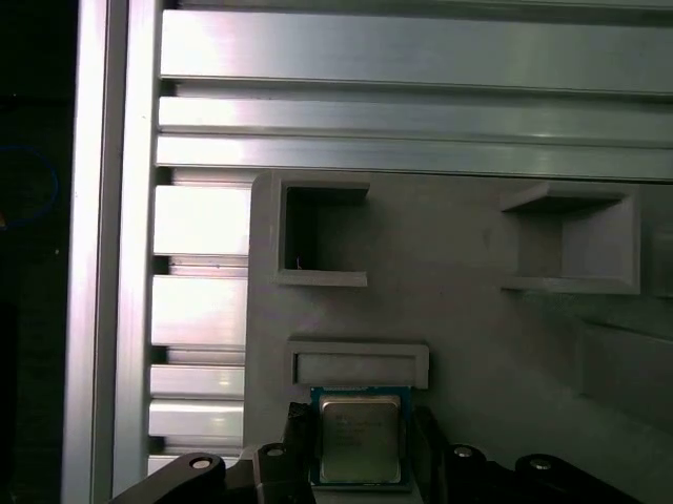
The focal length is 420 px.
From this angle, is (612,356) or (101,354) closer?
(612,356)

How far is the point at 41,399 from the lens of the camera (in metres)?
1.011

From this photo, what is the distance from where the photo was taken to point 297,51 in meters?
0.186

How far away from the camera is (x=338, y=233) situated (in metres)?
0.178

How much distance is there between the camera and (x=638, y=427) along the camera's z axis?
0.179 metres

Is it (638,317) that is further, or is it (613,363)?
(638,317)

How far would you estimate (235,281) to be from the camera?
18.4cm

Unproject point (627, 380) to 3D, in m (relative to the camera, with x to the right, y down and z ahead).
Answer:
(0.106, 0.045, 0.150)

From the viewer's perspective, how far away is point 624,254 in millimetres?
142

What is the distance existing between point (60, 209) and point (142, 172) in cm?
104.3

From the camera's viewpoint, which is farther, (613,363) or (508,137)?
(508,137)

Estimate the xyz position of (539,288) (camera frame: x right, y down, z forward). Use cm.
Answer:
(7.2, 1.1, 14.7)

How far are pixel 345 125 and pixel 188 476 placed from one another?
0.148 metres

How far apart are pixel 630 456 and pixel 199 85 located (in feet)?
0.827

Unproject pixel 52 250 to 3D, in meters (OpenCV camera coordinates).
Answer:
(-0.711, -0.017, 1.026)

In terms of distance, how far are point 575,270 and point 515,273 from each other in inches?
0.90

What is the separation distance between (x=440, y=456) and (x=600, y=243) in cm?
10.0

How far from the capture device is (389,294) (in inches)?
7.00

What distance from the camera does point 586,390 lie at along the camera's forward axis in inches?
6.86

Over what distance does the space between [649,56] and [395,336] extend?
0.174 metres

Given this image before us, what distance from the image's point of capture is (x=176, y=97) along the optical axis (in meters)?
0.186
